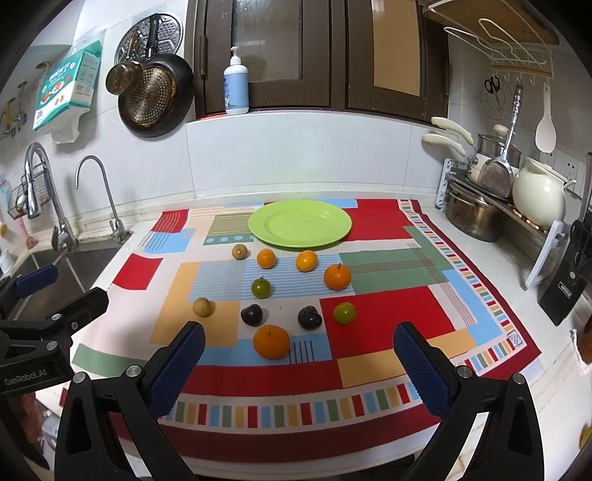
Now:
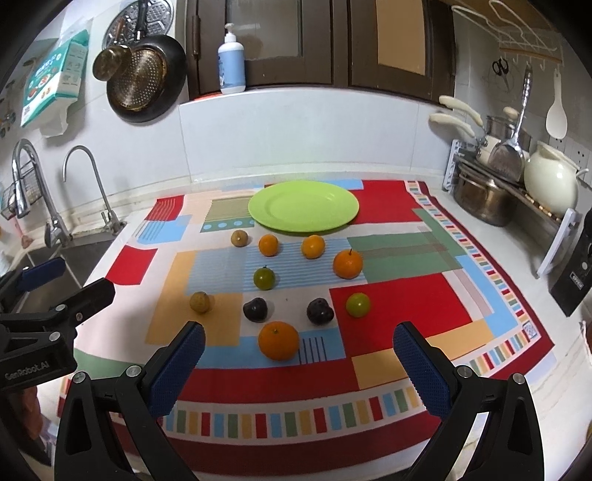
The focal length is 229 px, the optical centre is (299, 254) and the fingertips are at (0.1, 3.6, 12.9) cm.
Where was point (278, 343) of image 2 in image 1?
[271, 343]
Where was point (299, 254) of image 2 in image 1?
[294, 268]
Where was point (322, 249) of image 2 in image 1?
[315, 263]
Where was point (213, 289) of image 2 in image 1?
[214, 297]
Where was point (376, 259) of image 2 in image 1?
[364, 273]
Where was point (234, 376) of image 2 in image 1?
[231, 372]
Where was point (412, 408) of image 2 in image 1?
[392, 407]
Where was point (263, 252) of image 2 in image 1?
[261, 265]
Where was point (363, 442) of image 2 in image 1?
[344, 436]
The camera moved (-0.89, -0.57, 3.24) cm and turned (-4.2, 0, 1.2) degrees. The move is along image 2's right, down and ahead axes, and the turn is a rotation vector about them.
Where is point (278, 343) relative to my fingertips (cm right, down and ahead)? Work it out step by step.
In image 1: (271, 343)
Lens distortion: small
Without the rotation = (271, 343) rotated by (4.2, 0, -1.2) degrees = (273, 325)
Parallax in y = 325 − 343 = -18 px
Pixels from centre = 325 − 254 = 71 px
Depth = (focal length × move down − pixels from centre × move ahead) ÷ parallax = (229 × (-0.57) − 71 × 3.24) ÷ (-18) = (-130.53 − 230.04) ÷ (-18) = -360.57 ÷ (-18) = 20.0 cm
Right of the camera ≈ -1.9 cm
Down from the camera ≈ 8.2 cm
From the fingertips = (right, down, depth) − fingertips = (-1.9, 8.2, 20.0) − (0.1, 3.6, 12.9) = (-2.0, 4.6, 7.1) cm
Between the fingers? no
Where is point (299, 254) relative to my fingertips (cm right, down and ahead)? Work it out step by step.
In image 1: (294, 268)
Lens distortion: small
Without the rotation = (294, 268) rotated by (4.2, 0, -1.2) degrees = (294, 251)
Parallax in x = 294 − 299 = -5 px, too small to triangulate
Estimated depth ≈ 34.9 cm
Right of the camera = (x − centre x) × depth ÷ focal length = (299 − 299) × 34.9 ÷ 229 = 0.0 cm
Down from the camera = (y − centre y) × depth ÷ focal length = (254 − 254) × 34.9 ÷ 229 = 0.0 cm
From the fingertips = (right, down, depth) − fingertips = (0.0, 0.0, 34.9) − (0.1, 3.6, 12.9) = (-0.1, -3.6, 22.0) cm
Between the fingers? no
